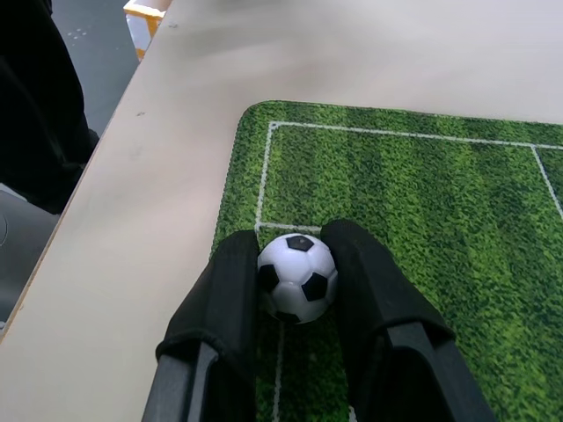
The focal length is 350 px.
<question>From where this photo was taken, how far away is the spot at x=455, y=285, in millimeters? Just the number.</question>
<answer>101</answer>
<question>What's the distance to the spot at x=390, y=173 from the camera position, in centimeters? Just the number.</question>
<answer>12.3</answer>
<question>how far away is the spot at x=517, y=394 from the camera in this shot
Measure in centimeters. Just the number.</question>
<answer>8.6</answer>
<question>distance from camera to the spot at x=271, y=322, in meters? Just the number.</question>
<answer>0.093</answer>
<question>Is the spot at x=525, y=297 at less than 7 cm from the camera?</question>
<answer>Nope.</answer>
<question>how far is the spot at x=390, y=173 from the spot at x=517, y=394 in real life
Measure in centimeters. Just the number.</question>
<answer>7.3</answer>
